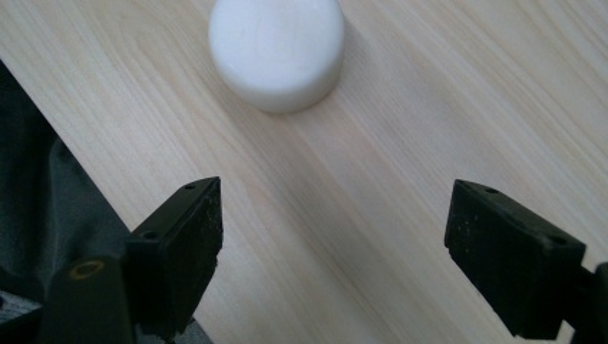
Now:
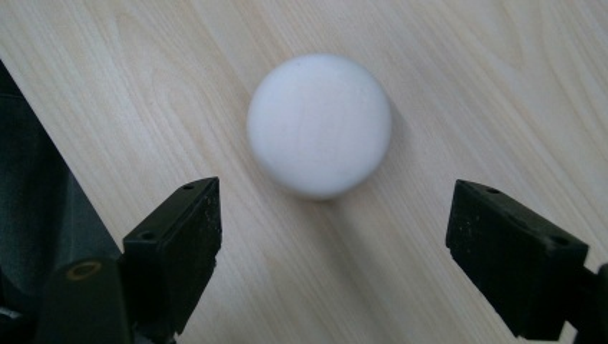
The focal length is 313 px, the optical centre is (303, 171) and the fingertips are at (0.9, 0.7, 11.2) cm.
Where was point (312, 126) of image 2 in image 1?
[268, 28]
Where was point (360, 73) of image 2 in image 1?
out of view
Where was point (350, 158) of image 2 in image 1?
[308, 54]
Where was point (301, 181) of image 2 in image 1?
[264, 80]
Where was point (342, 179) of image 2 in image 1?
[303, 74]
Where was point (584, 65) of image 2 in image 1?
out of view
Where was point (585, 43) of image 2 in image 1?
out of view
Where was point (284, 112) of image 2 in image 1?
[240, 18]
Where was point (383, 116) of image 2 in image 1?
[334, 14]
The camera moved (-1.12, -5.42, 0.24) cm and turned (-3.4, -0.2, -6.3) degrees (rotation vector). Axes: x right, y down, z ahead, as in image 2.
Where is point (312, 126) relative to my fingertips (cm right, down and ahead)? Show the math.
Same point in image 1: (268, 28)
Lens distortion: small
Corrected for the turn = (268, 28) rotated by (3.4, 0.2, 6.3) degrees = (285, 2)
Disparity in y = 2 − 126 = -124 px
Pixels from centre = 2 − 171 = -169 px
Depth = (focal length × move down − pixels from centre × move ahead) ÷ disparity = (313 × (-5.42) − (-169) × 0.24) ÷ (-124) = (-1696.46 − (-40.56)) ÷ (-124) = -1655.9 ÷ (-124) = 13.4 cm
Right of the camera = (x − centre x) × depth ÷ focal length = (312 − 303) × 13.4 ÷ 313 = 0.4 cm
Down from the camera = (y − centre y) × depth ÷ focal length = (126 − 171) × 13.4 ÷ 313 = -1.9 cm
From the fingertips = (right, down, depth) − fingertips = (0.4, -1.9, 13.4) − (0.9, 0.7, 11.2) = (-0.5, -2.6, 2.2) cm
If I closed now, would that point be between the fingertips? no
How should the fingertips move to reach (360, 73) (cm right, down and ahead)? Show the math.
Same point in image 1: out of view, so can't triangulate
Estimated depth ≈ 13.5 cm
Right of the camera = (x − centre x) × depth ÷ focal length = (360 − 303) × 13.5 ÷ 313 = 2.5 cm
Down from the camera = (y − centre y) × depth ÷ focal length = (73 − 171) × 13.5 ÷ 313 = -4.2 cm
From the fingertips = (right, down, depth) − fingertips = (2.5, -4.2, 13.5) − (0.9, 0.7, 11.2) = (1.6, -4.9, 2.3) cm
If I closed now, would that point be between the fingertips? no
